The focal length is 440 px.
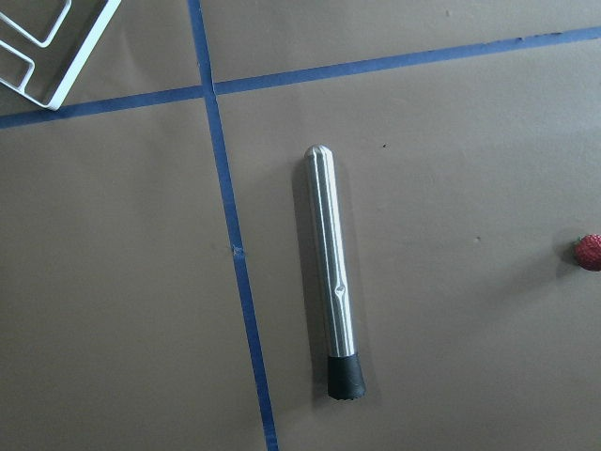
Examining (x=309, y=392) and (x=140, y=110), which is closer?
(x=140, y=110)

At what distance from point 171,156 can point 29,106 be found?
116mm

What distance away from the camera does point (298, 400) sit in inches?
14.84

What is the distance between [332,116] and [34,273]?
0.905ft

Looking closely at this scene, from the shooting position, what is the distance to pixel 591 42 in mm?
371

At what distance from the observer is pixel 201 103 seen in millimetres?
354

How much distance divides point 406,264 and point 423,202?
55 millimetres

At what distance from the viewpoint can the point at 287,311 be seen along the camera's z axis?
37.1cm

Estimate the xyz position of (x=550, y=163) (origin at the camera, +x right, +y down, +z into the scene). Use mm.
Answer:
(215, -55, 376)

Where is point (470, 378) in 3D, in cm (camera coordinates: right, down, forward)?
(14.9, 13.3, 38.6)

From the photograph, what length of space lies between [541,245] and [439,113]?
0.147m

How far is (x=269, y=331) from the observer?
14.61 inches

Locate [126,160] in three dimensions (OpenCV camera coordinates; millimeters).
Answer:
(-141, -55, 353)

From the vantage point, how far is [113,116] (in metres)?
0.350

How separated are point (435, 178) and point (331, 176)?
0.092m

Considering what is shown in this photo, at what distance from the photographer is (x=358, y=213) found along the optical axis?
369mm

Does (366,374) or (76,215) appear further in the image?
(366,374)

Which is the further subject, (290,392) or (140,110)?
(290,392)

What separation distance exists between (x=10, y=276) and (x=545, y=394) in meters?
0.469

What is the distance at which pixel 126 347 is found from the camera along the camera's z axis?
36.3 cm

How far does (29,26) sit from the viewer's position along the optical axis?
33.7cm
